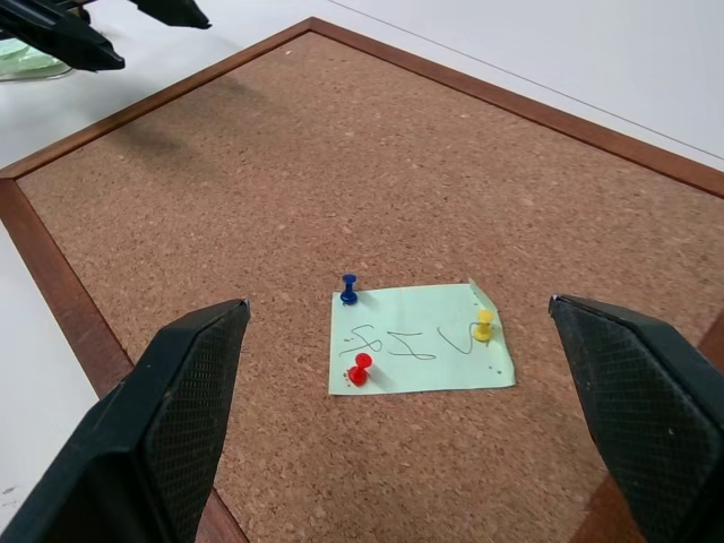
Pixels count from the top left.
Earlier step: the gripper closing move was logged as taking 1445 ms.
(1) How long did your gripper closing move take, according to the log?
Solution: 1445 ms
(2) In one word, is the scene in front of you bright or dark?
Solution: Bright
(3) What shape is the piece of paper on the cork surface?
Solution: It is roughly rectangular, with one corner curling up.
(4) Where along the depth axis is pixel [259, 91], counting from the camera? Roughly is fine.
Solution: roughly 0.33 m
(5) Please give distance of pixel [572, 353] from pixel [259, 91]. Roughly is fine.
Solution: roughly 0.30 m
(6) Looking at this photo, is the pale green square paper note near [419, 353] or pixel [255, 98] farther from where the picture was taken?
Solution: pixel [255, 98]
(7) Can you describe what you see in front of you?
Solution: A cork board with a brown wooden frame lies on a white surface, and a pale green note with dark handwriting sits on it with red, blue and yellow push pins. Two dark gripper fingers reach in from the lower left and right. Parts of another dark gripper and something pale green show at the upper left.
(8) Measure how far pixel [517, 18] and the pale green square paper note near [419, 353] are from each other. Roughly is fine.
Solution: roughly 0.36 m
